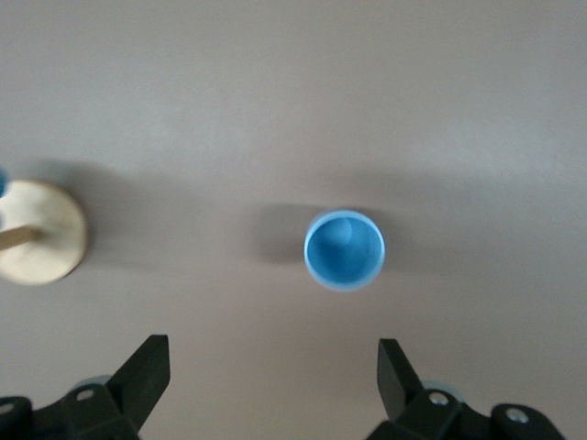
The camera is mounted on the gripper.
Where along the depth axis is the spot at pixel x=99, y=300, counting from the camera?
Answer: 457 millimeters
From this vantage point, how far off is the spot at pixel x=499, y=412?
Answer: 98 millimeters
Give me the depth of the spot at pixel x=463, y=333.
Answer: 474 millimeters
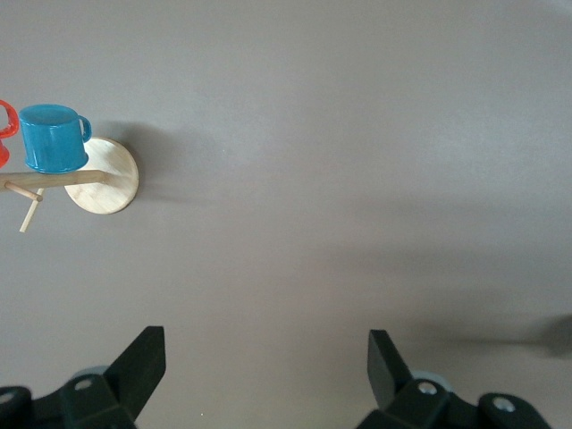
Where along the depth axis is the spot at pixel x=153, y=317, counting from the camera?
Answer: 627 millimeters
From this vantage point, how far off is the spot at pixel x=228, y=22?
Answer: 546 millimeters
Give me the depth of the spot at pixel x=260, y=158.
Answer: 576 millimeters
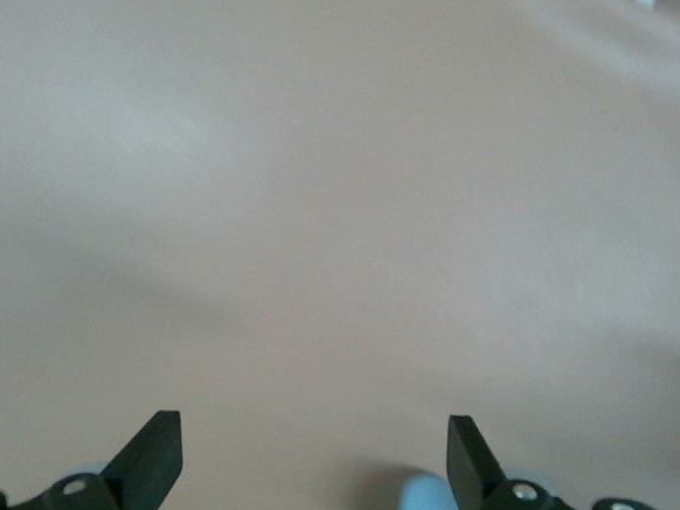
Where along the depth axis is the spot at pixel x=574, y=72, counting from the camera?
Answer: 464 millimeters
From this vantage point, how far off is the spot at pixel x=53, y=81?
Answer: 465 millimeters
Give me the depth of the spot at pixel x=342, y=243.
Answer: 464 millimeters
